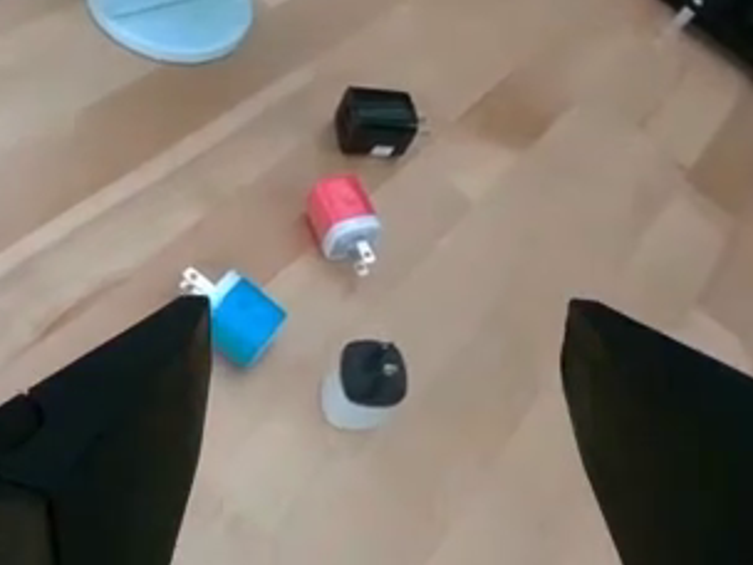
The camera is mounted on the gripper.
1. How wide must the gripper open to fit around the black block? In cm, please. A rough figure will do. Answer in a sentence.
The black block has a width of 5 centimeters.
